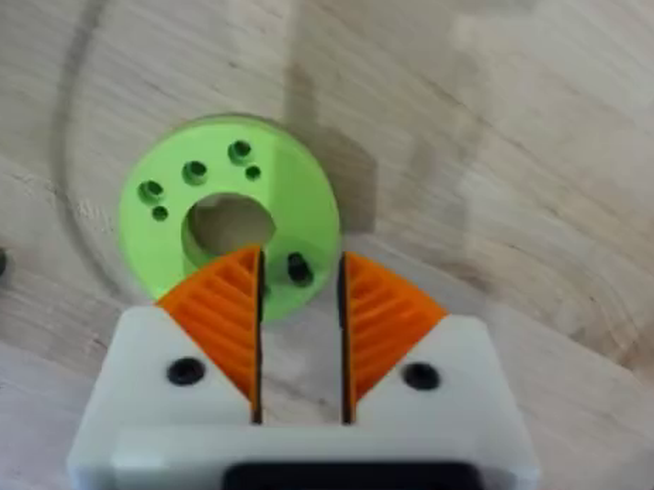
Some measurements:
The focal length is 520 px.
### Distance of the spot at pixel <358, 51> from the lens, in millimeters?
197 mm

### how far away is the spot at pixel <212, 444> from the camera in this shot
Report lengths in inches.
3.8 in

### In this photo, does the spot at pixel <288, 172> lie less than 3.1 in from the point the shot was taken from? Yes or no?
no

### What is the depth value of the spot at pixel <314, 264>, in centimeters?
22.1 cm

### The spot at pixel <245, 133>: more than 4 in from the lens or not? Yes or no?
yes

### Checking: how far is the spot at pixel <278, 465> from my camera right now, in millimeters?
93 mm

